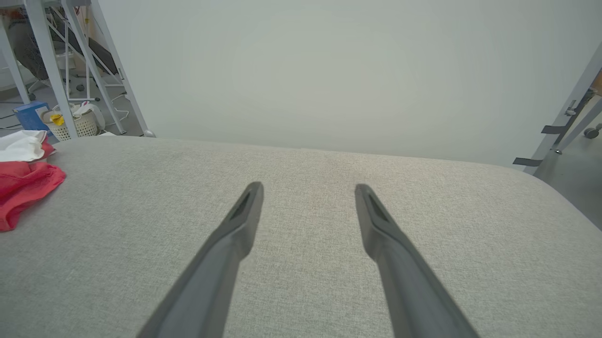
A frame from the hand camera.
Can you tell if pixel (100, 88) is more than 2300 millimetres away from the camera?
no
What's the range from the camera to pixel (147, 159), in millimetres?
394 millimetres
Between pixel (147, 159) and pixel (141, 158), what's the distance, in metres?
0.011 metres
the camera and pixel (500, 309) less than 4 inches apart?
no
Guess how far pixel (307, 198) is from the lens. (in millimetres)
316 millimetres
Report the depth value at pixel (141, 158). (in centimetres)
39.5 centimetres
